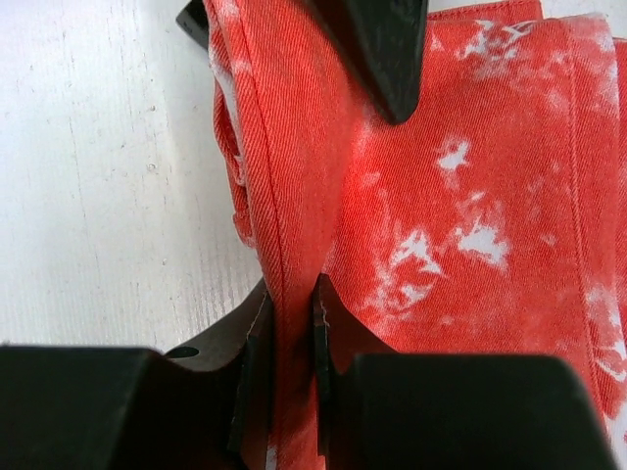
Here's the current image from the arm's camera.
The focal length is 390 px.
The distance between the lens and the trousers seen at <470, 196> is 15.4 centimetres.
Point <79, 311> lies at roughly 21.5 centimetres from the camera.
The estimated depth of point <45, 306> from the camera is 21.6 centimetres.
The camera depth at point <96, 31> is 22.5 centimetres.
The distance from the camera to point <221, 356> is 7.1 centimetres.
Taking point <248, 193> as the reference, point <604, 312> is farther away by 5.2 centimetres.
The straight-line distance between the trousers seen at <470, 196> and point <45, 306> is 23.2 centimetres.
From the viewpoint of this photo, point <178, 275> is 21.4 centimetres away.
